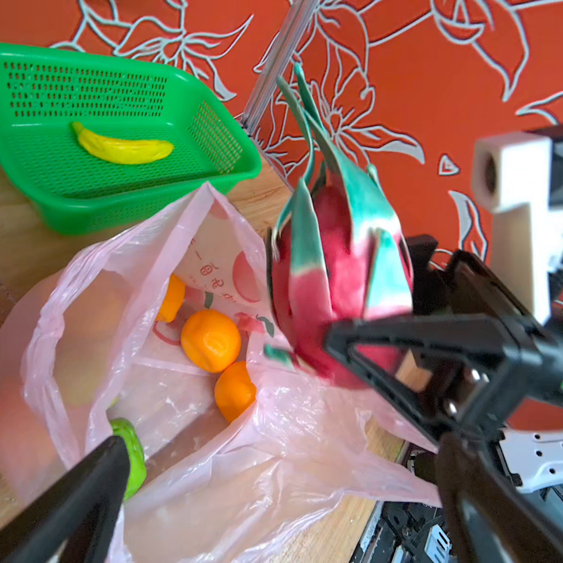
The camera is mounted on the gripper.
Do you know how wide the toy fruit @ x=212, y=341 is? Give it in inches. Approximately 2.9 in
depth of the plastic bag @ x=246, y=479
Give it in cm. Approximately 32.5 cm
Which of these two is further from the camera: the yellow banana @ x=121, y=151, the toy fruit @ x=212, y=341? The yellow banana
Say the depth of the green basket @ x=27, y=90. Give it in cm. Approximately 44.6 cm
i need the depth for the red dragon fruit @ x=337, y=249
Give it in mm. Approximately 161 mm
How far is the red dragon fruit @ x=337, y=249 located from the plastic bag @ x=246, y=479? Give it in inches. Approximately 10.8 in
